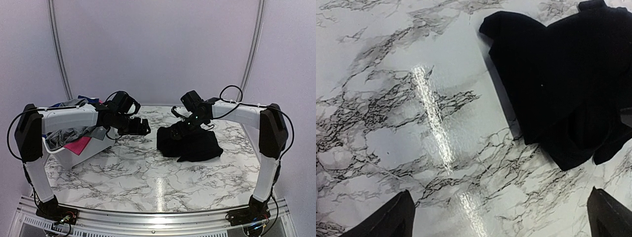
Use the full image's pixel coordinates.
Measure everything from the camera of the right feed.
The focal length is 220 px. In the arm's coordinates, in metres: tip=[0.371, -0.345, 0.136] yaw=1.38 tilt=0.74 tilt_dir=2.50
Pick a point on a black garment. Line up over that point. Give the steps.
Black garment: at (572, 82)
Going straight down, the gripper lands at: (456, 172)
Gap right in the image ≈ 0.099 m
Gap up in the image ≈ 0.084 m
Image right, in the arm's axes = (cos(yaw), sin(yaw)) = (cos(1.38), sin(1.38)) = (0.190, 0.982)
Image up, in the arm's axes = (-sin(yaw), cos(yaw)) = (-0.982, 0.190)
Move = gap right × image right + gap up × image up = 0.099 × (0.190, 0.982) + 0.084 × (-0.982, 0.190) = (-0.064, 0.113) m
Target = tip + move = (0.371, -0.345) + (-0.064, 0.113) = (0.307, -0.232) m
Distance to move = √((-0.064)² + 0.113²) = 0.130 m
Lined up to begin with (within 0.02 m)? 0.130 ≥ 0.02, so no
